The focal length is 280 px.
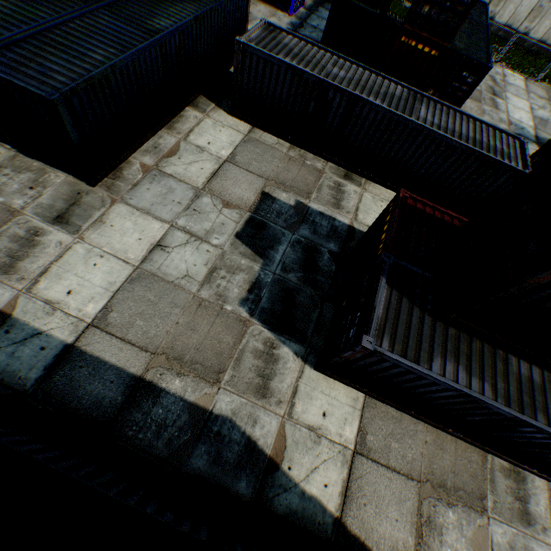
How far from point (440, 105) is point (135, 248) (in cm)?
1338

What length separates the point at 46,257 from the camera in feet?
26.6

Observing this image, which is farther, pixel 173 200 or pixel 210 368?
pixel 173 200

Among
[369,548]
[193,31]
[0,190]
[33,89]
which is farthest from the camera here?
[193,31]

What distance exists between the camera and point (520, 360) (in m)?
6.39

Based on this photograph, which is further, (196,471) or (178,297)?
(178,297)

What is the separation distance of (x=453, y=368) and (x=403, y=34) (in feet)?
58.8

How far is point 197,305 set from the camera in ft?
27.5

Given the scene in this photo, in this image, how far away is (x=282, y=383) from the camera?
7844 mm

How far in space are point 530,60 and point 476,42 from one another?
16690 mm

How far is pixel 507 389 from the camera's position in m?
5.98

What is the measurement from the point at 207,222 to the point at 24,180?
6085mm

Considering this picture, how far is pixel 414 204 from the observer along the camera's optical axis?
8.25 meters

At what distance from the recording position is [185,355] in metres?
7.65

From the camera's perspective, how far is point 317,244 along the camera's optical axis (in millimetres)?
10477

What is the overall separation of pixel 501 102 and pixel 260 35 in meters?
19.8

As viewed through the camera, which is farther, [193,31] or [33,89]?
[193,31]

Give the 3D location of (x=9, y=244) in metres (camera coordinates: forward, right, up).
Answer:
(8.08, -7.79, 0.92)

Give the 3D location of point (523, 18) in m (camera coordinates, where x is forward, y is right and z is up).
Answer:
(26.47, 23.78, 24.69)

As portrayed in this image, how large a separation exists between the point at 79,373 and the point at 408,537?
29.9ft

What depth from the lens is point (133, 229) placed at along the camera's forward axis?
9141 mm

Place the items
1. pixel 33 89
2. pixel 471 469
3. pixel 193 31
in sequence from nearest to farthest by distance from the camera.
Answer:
pixel 33 89, pixel 471 469, pixel 193 31

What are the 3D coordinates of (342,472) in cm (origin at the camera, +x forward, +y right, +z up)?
(712, 173, -509)
